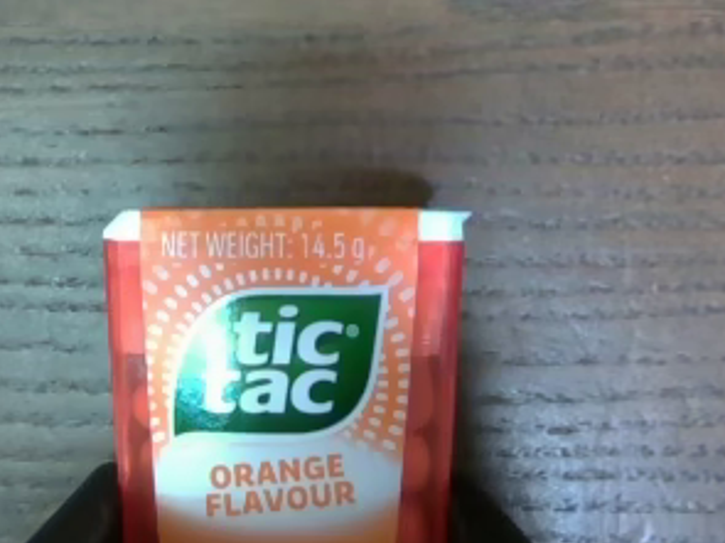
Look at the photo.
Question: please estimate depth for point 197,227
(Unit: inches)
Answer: 3.0 in.

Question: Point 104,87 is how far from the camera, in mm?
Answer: 92 mm.

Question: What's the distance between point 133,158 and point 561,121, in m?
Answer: 0.052 m.

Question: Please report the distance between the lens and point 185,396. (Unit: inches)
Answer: 3.0 in.

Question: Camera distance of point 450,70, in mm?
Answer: 98 mm.

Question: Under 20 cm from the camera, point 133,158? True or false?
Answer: True.

